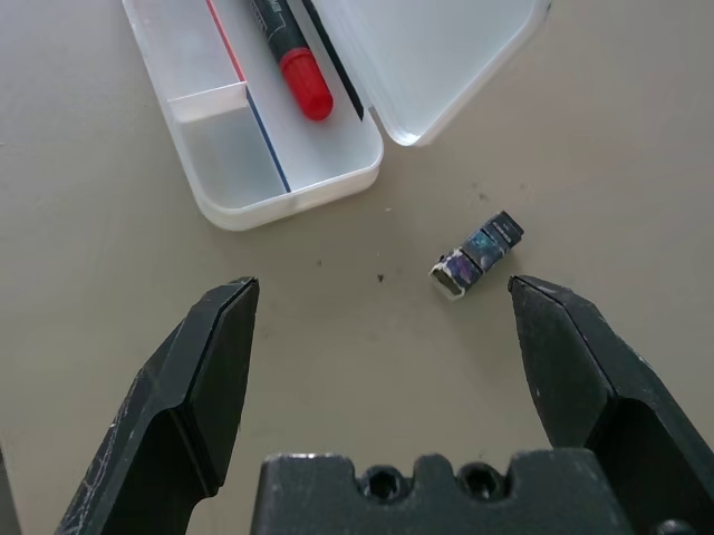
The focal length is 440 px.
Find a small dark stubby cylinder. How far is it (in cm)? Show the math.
Location: (291, 50)
Edge pixels: (278, 64), (309, 48)
Apparent span = √((309 - 278)² + (64 - 48)²) = 35 px
Actual span ≈ 1.7 cm
Depth = focal length · actual span / apparent span = 440 · 1.7 / 35 = 21.4 cm
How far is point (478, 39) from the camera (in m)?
0.152
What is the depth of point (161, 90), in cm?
20.3
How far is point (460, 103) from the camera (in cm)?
16.3
